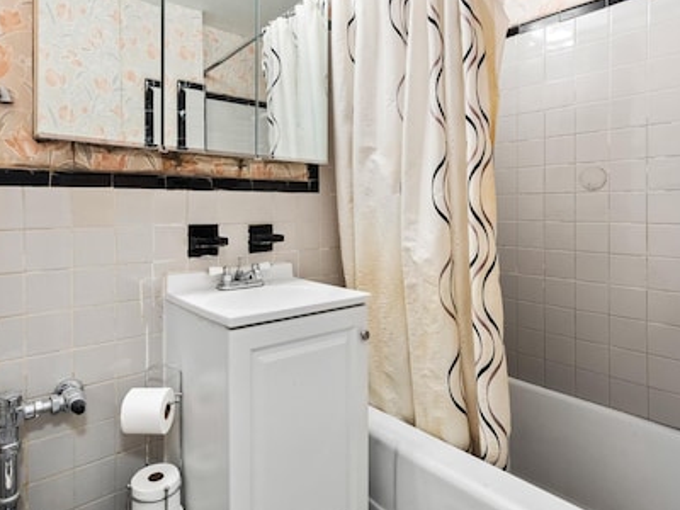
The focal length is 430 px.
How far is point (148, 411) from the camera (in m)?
0.994
